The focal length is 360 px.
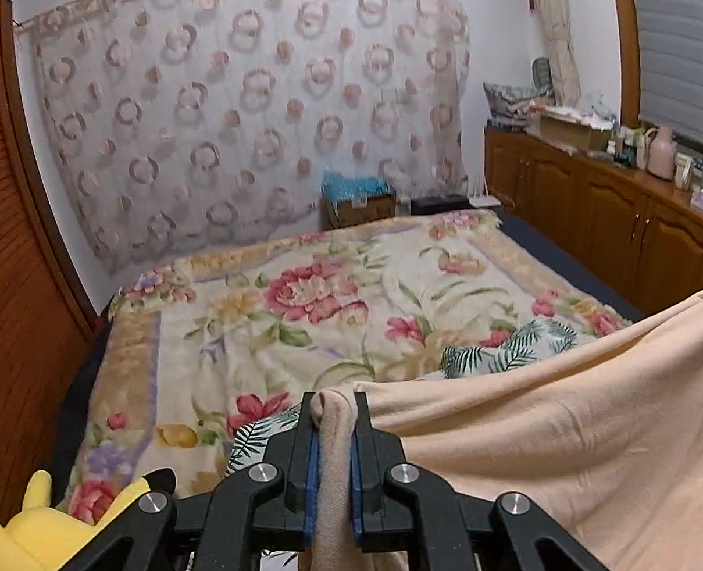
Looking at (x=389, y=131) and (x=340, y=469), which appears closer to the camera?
(x=340, y=469)

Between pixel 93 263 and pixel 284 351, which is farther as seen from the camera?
pixel 93 263

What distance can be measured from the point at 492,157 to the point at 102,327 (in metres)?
2.047

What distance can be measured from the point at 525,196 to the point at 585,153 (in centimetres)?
46.3

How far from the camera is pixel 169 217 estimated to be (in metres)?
1.595

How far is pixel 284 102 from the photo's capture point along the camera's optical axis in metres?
1.514

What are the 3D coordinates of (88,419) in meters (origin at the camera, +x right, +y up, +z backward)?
(-0.505, -0.247, -0.519)

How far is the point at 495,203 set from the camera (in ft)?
6.205

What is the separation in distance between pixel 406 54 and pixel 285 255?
125.1cm

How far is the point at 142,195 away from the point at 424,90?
58.89 inches

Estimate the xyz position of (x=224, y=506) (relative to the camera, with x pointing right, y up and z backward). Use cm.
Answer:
(-2.5, -4.4, -5.9)

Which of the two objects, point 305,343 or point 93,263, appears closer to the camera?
point 305,343

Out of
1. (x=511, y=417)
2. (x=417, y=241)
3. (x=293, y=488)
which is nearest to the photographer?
(x=293, y=488)

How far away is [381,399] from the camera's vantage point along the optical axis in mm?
148

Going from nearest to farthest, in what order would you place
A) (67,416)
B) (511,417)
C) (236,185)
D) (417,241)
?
1. (511,417)
2. (67,416)
3. (417,241)
4. (236,185)

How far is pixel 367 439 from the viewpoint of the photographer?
8.9 centimetres

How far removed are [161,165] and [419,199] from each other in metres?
1.316

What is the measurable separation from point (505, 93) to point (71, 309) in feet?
7.080

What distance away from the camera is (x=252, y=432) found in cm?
46.4

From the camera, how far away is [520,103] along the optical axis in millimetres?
1578

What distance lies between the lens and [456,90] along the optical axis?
168.5cm

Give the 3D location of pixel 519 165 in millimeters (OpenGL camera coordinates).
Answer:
(890, 649, -1693)

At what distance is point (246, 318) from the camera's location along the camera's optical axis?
86.4cm
